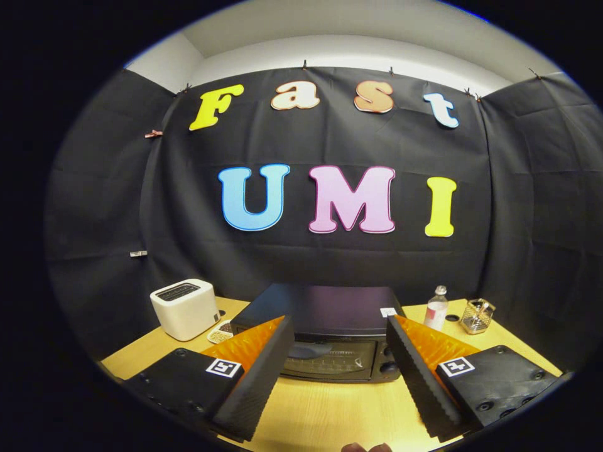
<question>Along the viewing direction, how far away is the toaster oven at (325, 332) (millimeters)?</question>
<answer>Around 287 mm.</answer>
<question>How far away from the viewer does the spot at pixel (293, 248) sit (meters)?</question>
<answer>0.840 m from the camera.</answer>
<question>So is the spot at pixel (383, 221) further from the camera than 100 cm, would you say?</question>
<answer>No</answer>
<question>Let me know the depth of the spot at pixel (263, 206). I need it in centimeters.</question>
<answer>Maybe 85.1 cm.</answer>
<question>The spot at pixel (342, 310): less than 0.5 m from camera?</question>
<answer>Yes</answer>
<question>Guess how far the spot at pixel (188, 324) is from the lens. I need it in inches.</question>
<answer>It's roughly 17.5 in from the lens.</answer>
